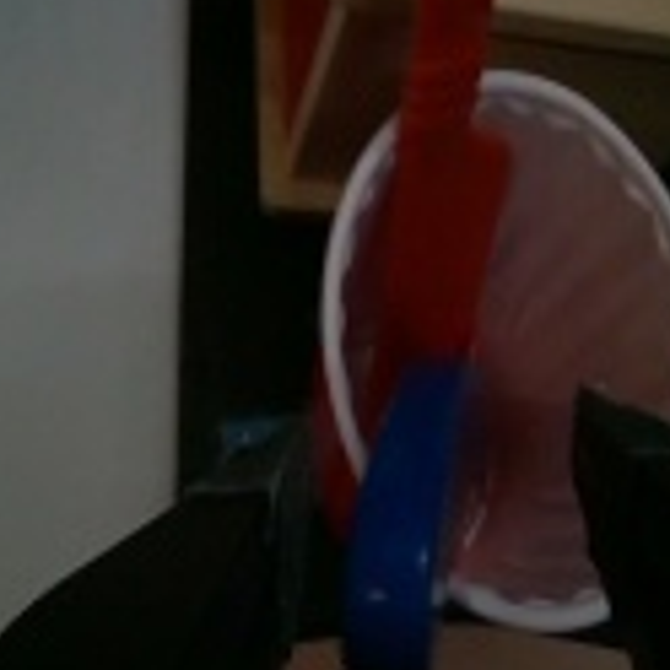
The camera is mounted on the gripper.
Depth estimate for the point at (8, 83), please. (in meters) Estimated at 0.279 m.
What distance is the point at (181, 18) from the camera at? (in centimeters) Depth: 29.8 cm.
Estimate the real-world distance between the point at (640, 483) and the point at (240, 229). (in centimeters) About 18.9 cm, straight-line.
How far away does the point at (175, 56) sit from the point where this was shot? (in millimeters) About 295 mm from the camera.
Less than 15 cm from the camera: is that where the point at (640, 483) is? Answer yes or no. Yes.
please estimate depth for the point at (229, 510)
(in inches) The camera is 4.2 in from the point at (229, 510).
